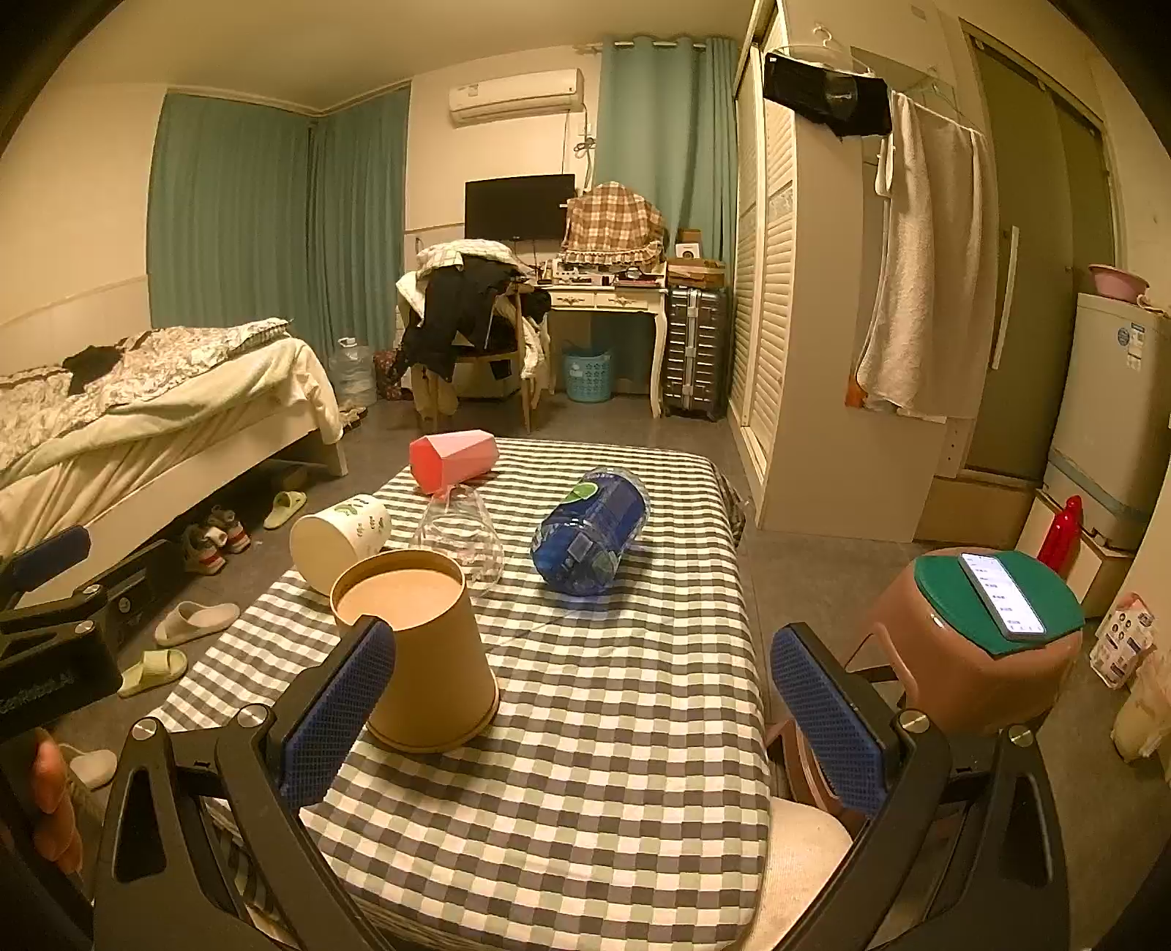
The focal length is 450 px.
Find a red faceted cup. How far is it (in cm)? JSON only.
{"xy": [452, 456], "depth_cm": 47.7}
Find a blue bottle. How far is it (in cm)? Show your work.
Location: (591, 529)
Edges: (552, 511), (626, 550)
Apparent span = √((626 − 552)² + (550 − 511)²) = 84 px
Actual span ≈ 6.2 cm
Depth = focal length × actual span / apparent span = 450 × 6.2 / 84 = 33.2 cm
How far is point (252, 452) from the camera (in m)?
1.209
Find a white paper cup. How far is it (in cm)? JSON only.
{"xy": [337, 532], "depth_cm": 30.4}
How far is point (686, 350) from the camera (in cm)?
225.6
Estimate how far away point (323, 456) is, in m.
1.681
